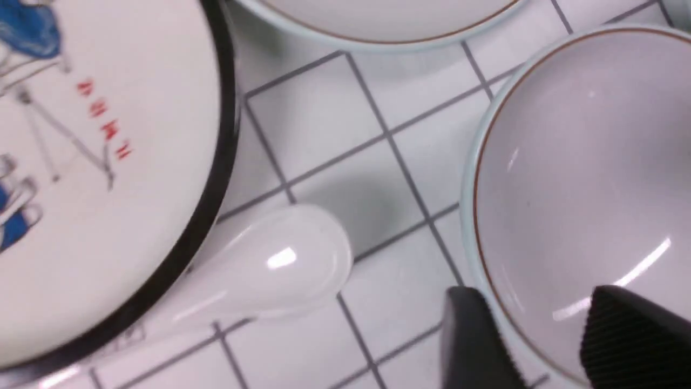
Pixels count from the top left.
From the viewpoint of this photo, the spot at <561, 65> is 21.1 cm away.
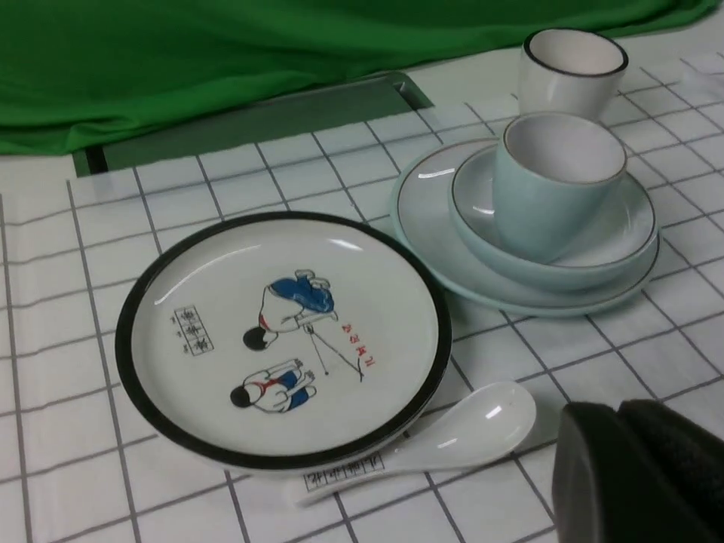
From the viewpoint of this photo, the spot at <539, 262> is 39.2 cm away.
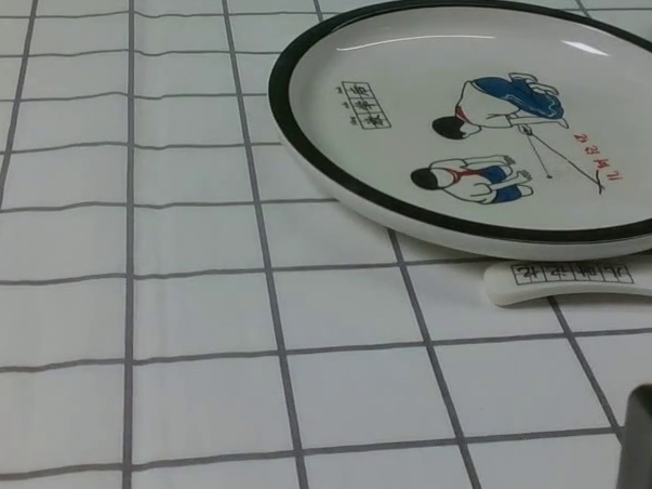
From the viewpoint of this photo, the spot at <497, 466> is 27.6 cm away.
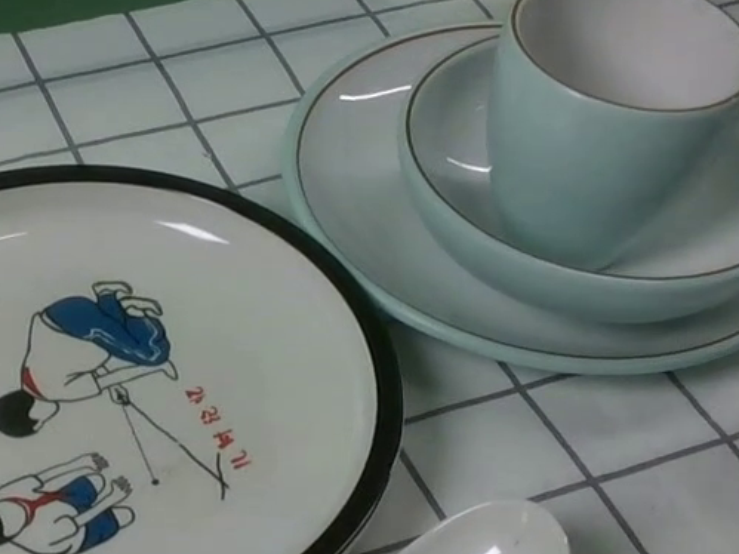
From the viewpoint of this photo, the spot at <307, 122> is 48.1 cm away.
